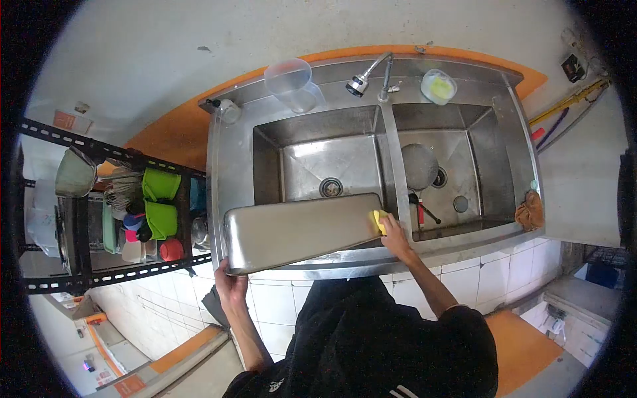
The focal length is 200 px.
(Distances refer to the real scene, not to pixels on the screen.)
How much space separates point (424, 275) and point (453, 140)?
77.4 cm

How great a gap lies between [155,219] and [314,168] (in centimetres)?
75.2

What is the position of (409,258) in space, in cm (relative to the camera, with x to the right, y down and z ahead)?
(24.4, 16.5, 51.9)

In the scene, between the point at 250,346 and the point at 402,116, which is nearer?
the point at 250,346

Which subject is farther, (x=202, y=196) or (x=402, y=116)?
(x=402, y=116)

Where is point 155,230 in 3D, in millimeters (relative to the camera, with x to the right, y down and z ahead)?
(-596, 108, 533)

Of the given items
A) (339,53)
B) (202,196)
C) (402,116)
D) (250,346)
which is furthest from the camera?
(402,116)

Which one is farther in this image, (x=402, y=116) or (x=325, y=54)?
(x=402, y=116)

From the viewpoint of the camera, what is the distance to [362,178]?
954 mm

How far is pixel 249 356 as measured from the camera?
31.9 cm

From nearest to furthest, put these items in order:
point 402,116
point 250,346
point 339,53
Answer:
point 250,346
point 339,53
point 402,116

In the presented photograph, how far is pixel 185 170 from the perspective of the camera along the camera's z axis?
2.259 ft

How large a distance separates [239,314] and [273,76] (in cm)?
73.5

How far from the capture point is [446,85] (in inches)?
23.20

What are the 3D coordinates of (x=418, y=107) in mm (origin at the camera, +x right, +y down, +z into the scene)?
(485, -472, 873)

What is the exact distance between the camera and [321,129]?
0.896m

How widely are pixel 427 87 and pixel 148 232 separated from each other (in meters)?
1.164

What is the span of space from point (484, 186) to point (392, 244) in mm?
688

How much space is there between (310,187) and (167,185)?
0.671 metres

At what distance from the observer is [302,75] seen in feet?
2.084

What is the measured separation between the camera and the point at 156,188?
1.899 ft

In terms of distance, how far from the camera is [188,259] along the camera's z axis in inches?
25.14

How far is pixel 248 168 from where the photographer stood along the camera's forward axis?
727 mm
